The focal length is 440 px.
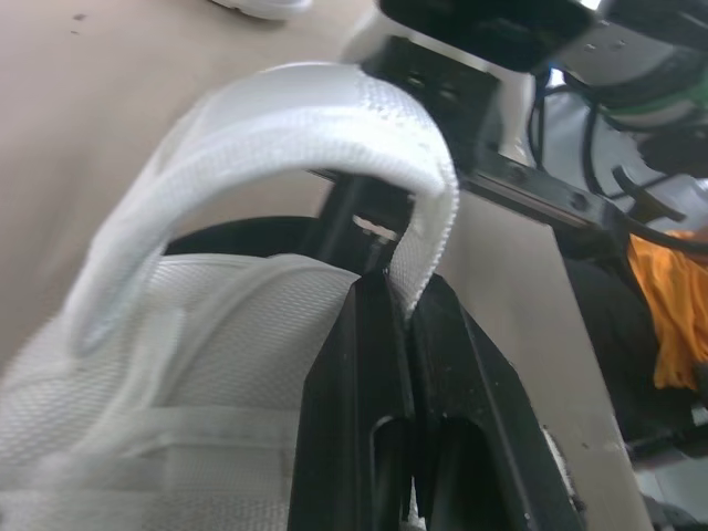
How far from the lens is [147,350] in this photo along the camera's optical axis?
0.268 feet

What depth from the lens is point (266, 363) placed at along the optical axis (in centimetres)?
8.5

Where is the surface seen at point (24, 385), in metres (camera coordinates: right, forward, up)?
(-0.058, 0.076, -0.021)

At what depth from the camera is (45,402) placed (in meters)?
0.07

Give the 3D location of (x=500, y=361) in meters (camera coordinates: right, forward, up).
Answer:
(0.022, 0.066, -0.015)

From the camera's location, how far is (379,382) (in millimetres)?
61

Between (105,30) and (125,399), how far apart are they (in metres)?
0.18

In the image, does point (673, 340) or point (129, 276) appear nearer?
point (129, 276)

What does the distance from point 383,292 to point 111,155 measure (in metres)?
0.13

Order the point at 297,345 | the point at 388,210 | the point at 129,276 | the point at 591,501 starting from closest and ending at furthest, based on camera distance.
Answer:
the point at 129,276
the point at 297,345
the point at 388,210
the point at 591,501

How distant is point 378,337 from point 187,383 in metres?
0.04

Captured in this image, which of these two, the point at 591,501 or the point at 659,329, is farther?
the point at 659,329

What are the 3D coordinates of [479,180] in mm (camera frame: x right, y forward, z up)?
(32, 114, 22)

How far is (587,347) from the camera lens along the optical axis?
21.9cm

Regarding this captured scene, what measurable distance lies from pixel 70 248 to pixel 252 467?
9.8 cm

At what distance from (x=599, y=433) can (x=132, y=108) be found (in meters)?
0.24

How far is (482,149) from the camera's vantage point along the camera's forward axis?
4.57 inches

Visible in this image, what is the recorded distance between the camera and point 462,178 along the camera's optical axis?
0.12m

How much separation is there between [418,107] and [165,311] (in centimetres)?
6.0

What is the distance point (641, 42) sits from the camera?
0.16 m

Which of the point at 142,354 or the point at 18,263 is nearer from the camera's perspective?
the point at 142,354

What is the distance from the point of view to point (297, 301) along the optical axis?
9.1 cm

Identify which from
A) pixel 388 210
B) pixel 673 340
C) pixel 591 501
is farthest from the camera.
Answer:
pixel 673 340
